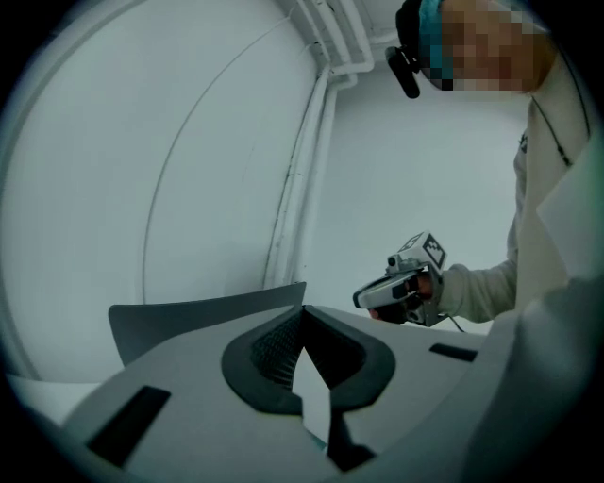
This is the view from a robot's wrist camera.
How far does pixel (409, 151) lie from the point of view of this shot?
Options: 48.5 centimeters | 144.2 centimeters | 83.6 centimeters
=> 83.6 centimeters
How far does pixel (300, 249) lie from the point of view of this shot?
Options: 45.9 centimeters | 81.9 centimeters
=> 81.9 centimeters
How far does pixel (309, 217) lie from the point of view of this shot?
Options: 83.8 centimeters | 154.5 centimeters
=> 83.8 centimeters
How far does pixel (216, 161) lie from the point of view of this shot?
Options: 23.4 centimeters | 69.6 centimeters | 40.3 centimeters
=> 40.3 centimeters
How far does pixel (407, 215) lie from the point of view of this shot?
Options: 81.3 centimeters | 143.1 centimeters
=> 81.3 centimeters
